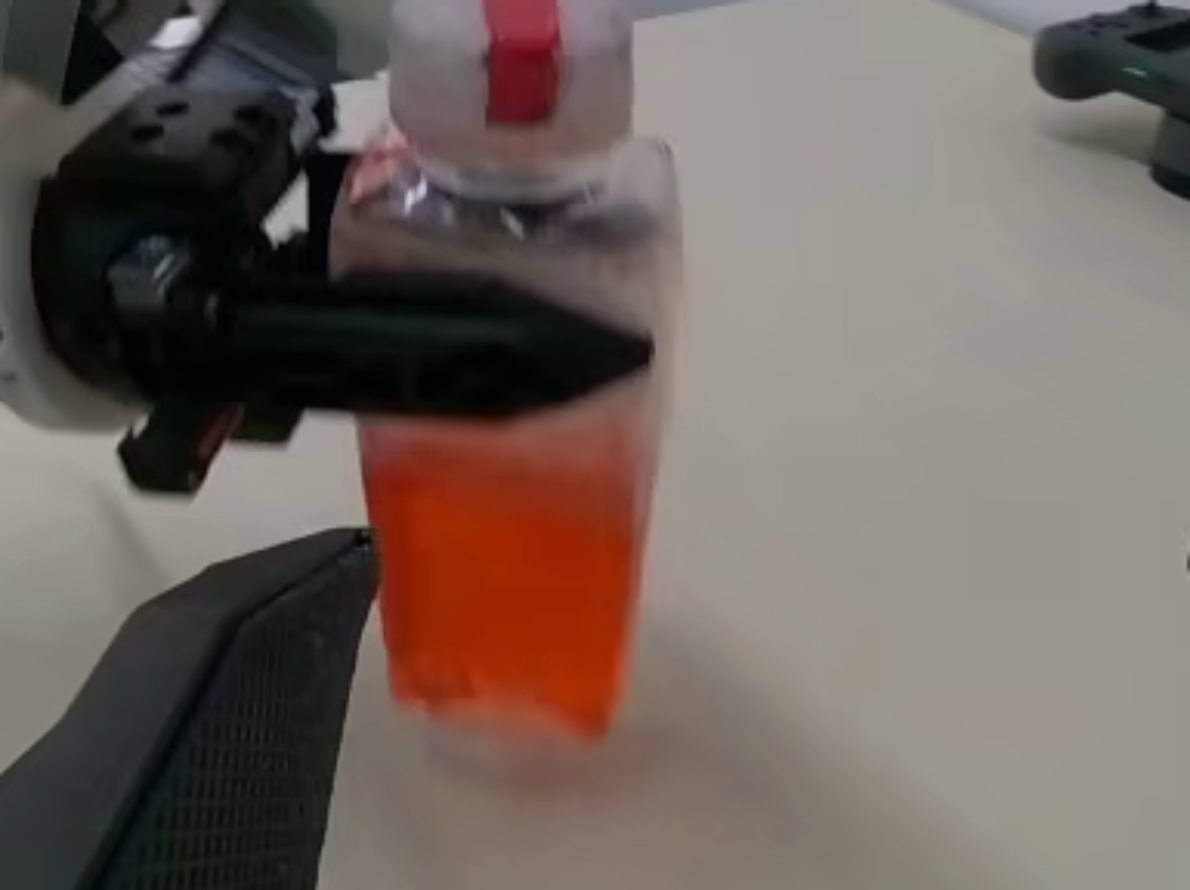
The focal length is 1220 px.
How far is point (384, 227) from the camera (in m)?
0.20
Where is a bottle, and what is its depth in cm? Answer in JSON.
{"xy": [508, 171], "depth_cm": 19.7}
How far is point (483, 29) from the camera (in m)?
0.18
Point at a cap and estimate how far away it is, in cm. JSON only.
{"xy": [508, 63], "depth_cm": 18.4}
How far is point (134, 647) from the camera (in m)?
0.07
